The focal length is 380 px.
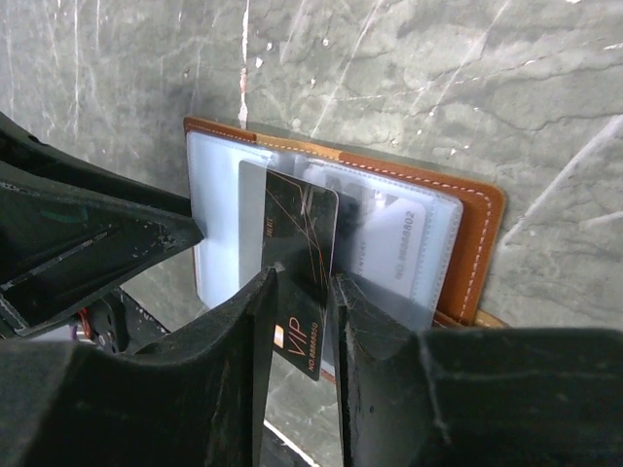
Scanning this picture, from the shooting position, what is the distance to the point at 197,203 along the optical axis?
0.635ft

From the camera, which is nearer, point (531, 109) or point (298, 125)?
point (531, 109)

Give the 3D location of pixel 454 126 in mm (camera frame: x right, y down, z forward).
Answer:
(41, -32, 116)

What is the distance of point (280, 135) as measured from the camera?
0.533 ft

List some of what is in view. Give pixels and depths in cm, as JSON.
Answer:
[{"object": "black credit card", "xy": [302, 233], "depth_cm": 14.7}]

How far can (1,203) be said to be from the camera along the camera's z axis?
148 mm

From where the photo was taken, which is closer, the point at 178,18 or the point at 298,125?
the point at 298,125

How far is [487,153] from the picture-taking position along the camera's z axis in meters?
0.112

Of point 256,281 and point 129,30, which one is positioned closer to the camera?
point 256,281

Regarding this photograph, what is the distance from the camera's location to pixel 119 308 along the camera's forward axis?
0.326 m

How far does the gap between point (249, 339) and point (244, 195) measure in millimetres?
86

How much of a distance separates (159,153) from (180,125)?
32 millimetres

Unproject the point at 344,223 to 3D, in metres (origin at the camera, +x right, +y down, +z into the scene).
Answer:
(0.009, -0.003, 0.143)

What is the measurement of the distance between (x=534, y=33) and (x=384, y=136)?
0.051 meters

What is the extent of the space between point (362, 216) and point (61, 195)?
12.0 cm

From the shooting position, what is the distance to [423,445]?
33mm

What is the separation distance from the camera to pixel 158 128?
8.73 inches

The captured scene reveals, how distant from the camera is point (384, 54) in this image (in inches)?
4.89
